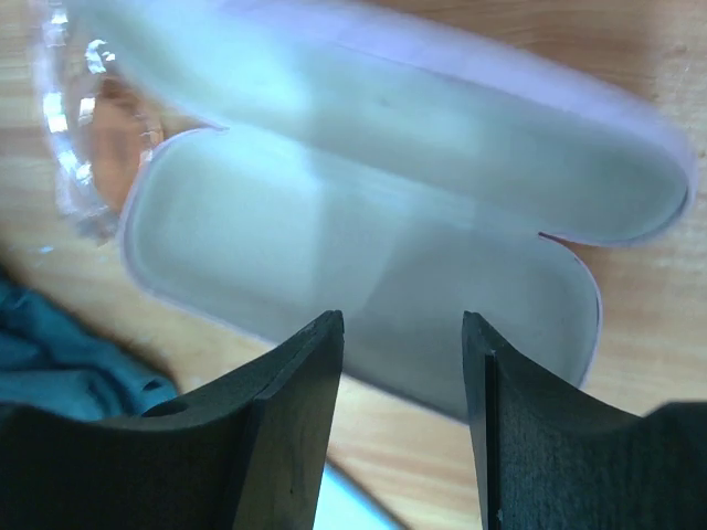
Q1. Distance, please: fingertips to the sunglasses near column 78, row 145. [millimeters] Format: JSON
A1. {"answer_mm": 164}

